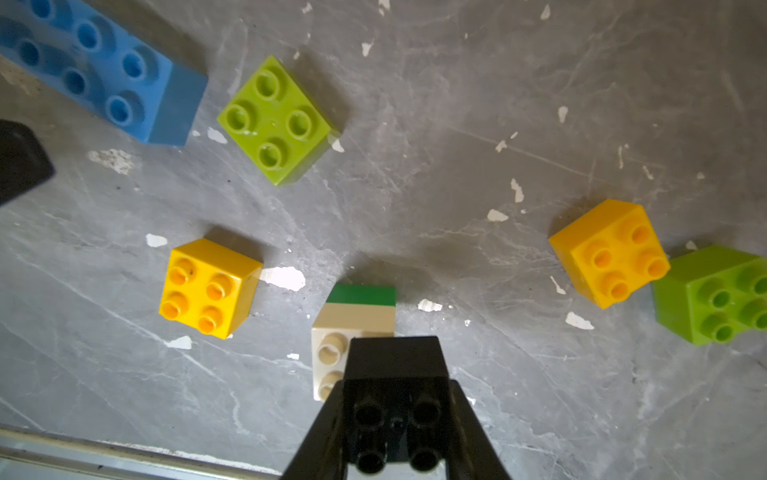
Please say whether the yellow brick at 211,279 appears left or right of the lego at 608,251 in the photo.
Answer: Left.
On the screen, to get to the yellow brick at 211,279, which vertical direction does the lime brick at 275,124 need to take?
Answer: Down.
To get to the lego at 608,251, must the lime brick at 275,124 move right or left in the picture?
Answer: Right.
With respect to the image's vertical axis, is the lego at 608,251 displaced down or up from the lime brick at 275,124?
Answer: Down.
